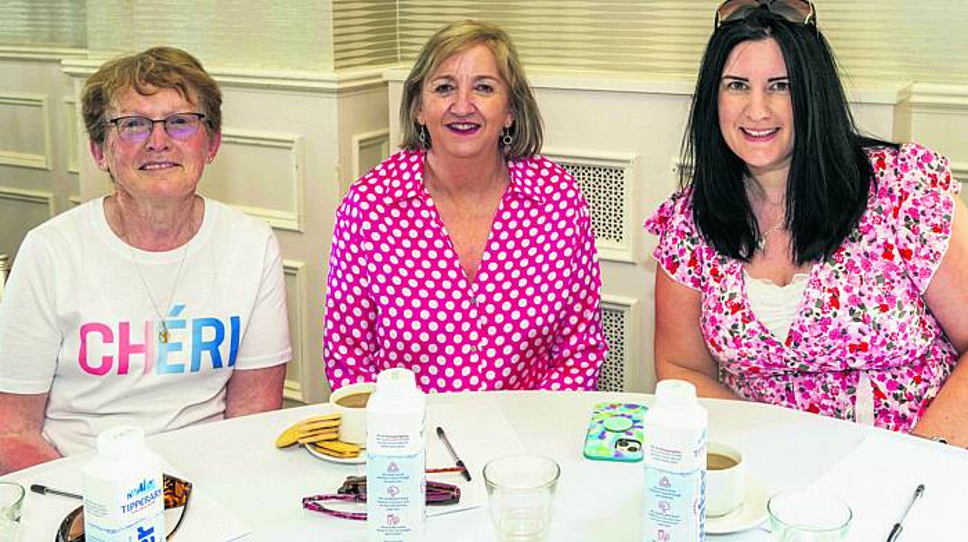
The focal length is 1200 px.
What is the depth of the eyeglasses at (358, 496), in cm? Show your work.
Opposite edges: (302, 498), (460, 498)
Real size parallel to the image plane: about 19.3 cm
Size in the image = 460 - 302 = 158 px
Distance = focal length * real size / size in the image = 1200 * 19.3 / 158 = 146.6 cm
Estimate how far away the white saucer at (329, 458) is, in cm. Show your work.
Opposite edges: (305, 450), (365, 456)
Real size parallel to the image plane: about 8.0 cm
Size in the image = sqrt((365 - 305)^2 + (456 - 450)^2) = 60 px
Distance = focal length * real size / size in the image = 1200 * 8.0 / 60 = 160.0 cm
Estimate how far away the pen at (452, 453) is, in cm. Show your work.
Opposite edges: (436, 426), (470, 481)
Real size parallel to the image plane: about 8.5 cm
Size in the image = sqrt((470 - 436)^2 + (481 - 426)^2) = 65 px
Distance = focal length * real size / size in the image = 1200 * 8.5 / 65 = 156.9 cm
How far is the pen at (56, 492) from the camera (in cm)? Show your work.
Opposite edges: (30, 486), (82, 498)
Real size parallel to the image plane: about 6.7 cm
Size in the image = sqrt((82 - 30)^2 + (498 - 486)^2) = 53 px
Distance = focal length * real size / size in the image = 1200 * 6.7 / 53 = 151.7 cm
